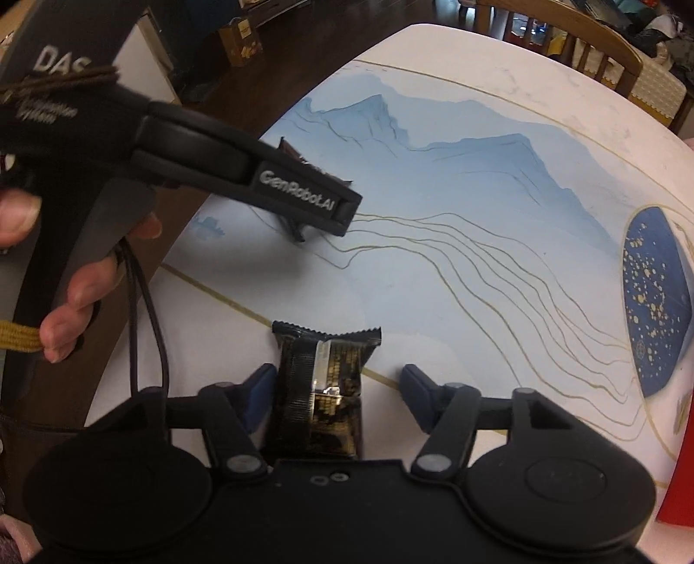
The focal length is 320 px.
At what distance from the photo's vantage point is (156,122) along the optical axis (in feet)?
0.23

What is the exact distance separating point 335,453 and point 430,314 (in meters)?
0.10

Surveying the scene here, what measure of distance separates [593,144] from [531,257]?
0.593 feet

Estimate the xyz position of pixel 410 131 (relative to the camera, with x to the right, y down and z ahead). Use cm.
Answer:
(5.6, -13.3, 23.4)

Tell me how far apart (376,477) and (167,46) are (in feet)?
7.07

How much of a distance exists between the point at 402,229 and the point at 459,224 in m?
0.04

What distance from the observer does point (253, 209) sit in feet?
0.71

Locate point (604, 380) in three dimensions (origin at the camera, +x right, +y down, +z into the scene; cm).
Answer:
(16.6, 5.3, 14.8)

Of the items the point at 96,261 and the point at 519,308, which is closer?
the point at 96,261

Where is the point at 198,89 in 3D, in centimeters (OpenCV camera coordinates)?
(-85.3, -123.3, 151.0)

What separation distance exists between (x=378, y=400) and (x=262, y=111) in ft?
5.25

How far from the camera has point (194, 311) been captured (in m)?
0.19

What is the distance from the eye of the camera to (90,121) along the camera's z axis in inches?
2.40

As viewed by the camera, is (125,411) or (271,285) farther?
(271,285)

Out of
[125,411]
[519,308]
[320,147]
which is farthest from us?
[320,147]

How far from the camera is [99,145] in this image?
0.07 meters

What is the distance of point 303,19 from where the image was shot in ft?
6.22

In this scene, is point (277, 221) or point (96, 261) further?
point (277, 221)

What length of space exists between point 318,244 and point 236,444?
153mm

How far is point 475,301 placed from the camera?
0.582ft

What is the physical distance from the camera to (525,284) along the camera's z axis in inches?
7.00

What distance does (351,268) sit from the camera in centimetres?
19.3

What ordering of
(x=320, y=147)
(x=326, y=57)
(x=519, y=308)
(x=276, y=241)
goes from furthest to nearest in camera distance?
(x=326, y=57), (x=320, y=147), (x=276, y=241), (x=519, y=308)
